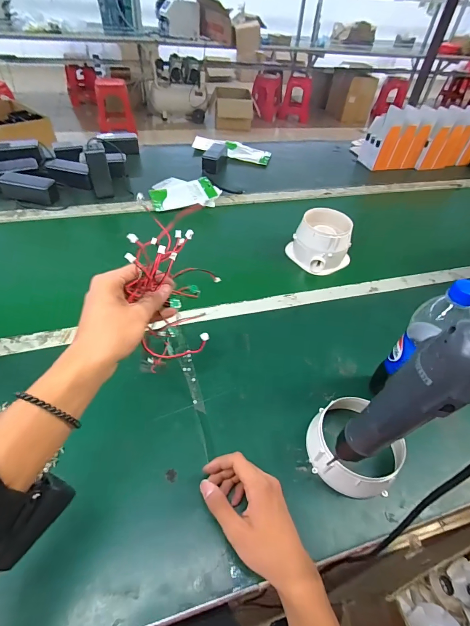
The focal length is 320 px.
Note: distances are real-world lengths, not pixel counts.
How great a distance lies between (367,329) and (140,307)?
0.45 metres

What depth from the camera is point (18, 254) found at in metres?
0.83

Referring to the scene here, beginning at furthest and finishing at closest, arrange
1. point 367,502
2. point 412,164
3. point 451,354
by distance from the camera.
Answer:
point 412,164
point 367,502
point 451,354

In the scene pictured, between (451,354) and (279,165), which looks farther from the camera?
(279,165)

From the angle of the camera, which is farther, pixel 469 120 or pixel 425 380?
pixel 469 120

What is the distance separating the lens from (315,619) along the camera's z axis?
1.039ft

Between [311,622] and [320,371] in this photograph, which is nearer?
[311,622]

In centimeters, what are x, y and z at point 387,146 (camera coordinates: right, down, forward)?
(53.4, -58.4, 113.6)

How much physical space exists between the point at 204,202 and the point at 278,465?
2.286 ft

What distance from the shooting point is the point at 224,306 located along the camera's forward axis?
0.67 meters

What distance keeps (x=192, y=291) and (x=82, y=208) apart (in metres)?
0.60

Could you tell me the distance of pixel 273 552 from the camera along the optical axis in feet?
1.10

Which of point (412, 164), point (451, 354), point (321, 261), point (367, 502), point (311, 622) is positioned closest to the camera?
point (451, 354)

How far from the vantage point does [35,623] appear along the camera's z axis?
1.310 feet

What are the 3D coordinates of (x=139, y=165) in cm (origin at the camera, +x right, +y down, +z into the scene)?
(-33.4, -51.5, 113.6)

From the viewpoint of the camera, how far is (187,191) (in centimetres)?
93.5

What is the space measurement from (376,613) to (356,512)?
0.757ft

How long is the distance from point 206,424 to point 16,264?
0.69m

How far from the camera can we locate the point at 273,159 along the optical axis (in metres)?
1.18

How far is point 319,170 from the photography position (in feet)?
3.86

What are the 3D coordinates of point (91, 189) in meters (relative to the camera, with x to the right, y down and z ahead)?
(-0.406, -0.350, 0.916)

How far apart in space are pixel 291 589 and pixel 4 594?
1.166 feet

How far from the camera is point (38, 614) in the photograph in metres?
0.40
